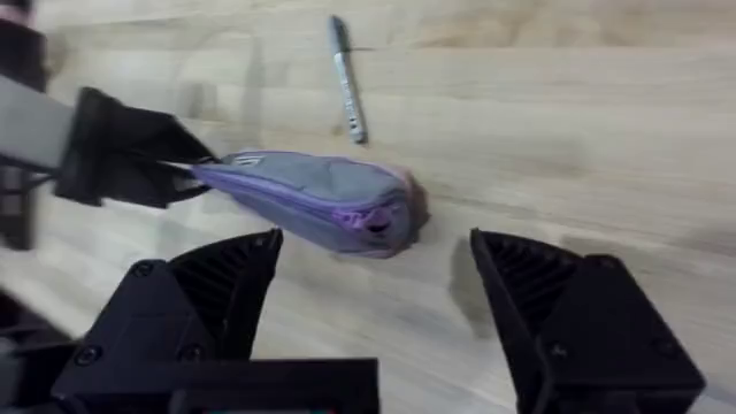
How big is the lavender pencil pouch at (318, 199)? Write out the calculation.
Actual span ≈ 21.5 cm
Opposite edges: (192, 170), (420, 223)
Span in pixels = √((420 - 192)² + (223 - 170)²) = 234 px
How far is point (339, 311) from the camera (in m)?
0.41
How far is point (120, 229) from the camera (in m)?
0.61
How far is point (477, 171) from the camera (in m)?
0.35
